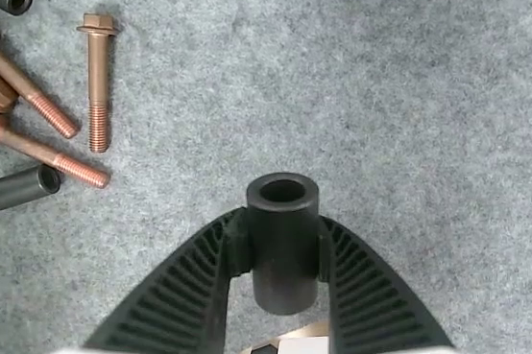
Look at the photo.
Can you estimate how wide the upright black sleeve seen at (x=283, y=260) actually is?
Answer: 19 millimetres
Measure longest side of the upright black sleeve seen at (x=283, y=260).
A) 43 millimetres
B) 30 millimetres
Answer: A) 43 millimetres
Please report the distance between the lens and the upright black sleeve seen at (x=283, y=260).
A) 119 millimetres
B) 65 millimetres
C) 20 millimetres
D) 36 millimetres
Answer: A) 119 millimetres
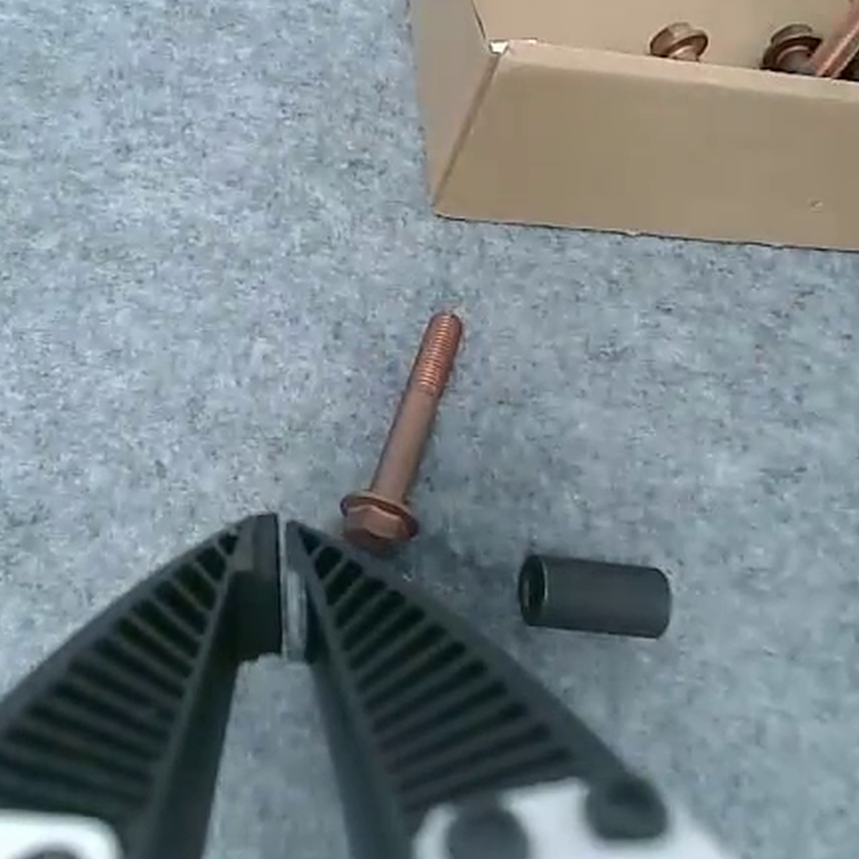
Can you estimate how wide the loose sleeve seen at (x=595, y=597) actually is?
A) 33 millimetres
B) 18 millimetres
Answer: B) 18 millimetres
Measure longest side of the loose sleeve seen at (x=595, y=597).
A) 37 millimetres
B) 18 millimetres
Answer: A) 37 millimetres
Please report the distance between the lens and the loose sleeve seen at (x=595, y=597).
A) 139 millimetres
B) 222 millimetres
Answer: B) 222 millimetres
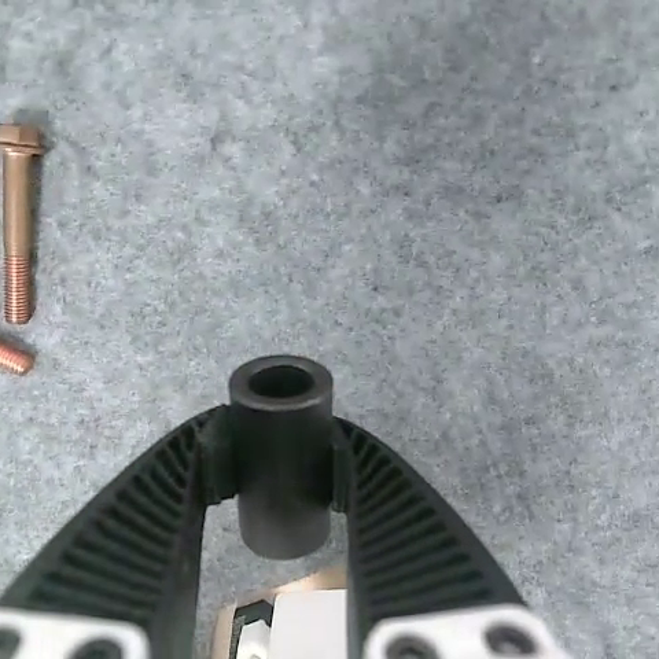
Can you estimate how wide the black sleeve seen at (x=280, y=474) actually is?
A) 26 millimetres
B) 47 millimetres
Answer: A) 26 millimetres
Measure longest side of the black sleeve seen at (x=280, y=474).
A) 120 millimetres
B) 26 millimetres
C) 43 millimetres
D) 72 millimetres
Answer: C) 43 millimetres
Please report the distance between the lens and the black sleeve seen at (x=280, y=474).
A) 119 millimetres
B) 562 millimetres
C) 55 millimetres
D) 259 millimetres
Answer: A) 119 millimetres
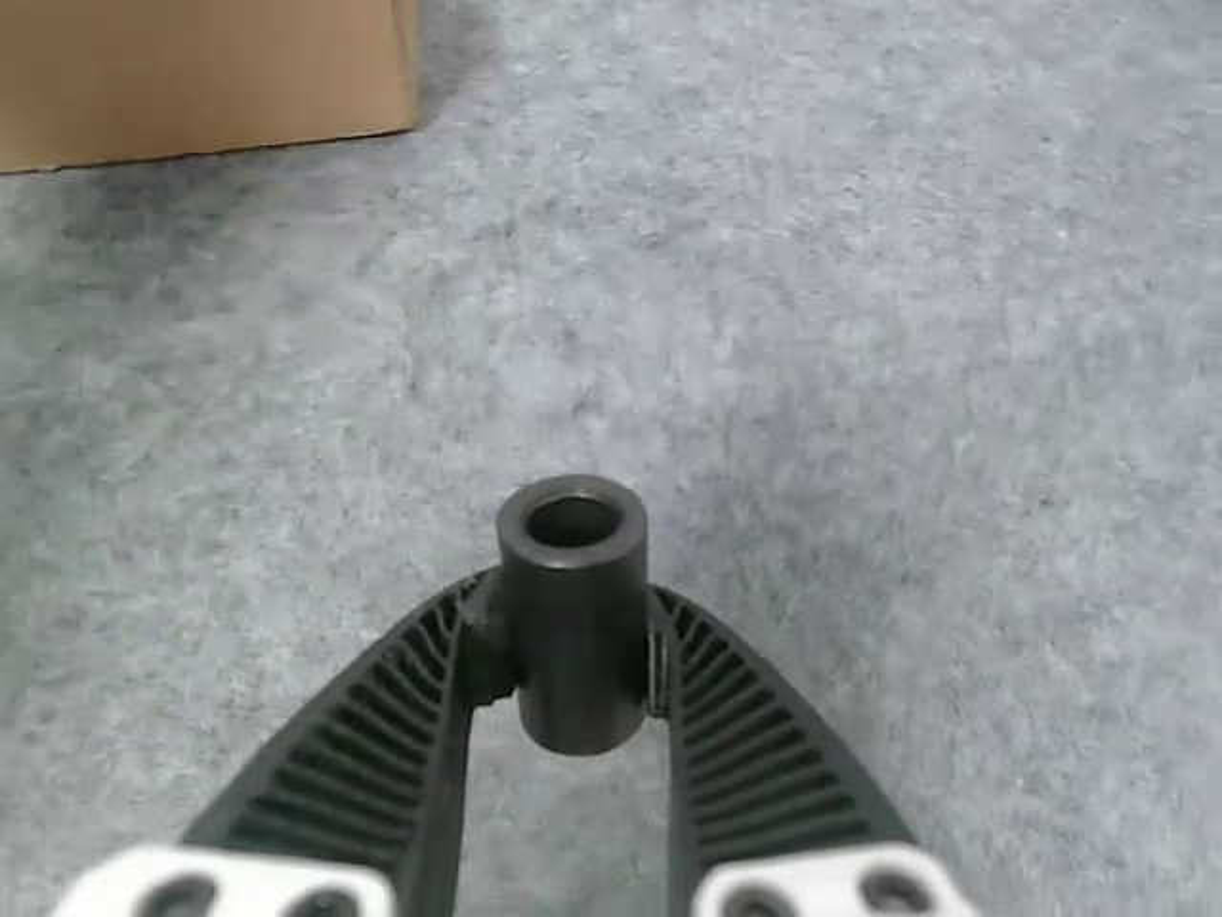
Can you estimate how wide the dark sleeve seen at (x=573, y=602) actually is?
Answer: 25 millimetres
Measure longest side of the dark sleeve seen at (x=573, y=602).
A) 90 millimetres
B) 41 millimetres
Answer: B) 41 millimetres
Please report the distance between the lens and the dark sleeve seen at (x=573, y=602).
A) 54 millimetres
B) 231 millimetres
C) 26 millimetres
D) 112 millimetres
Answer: D) 112 millimetres
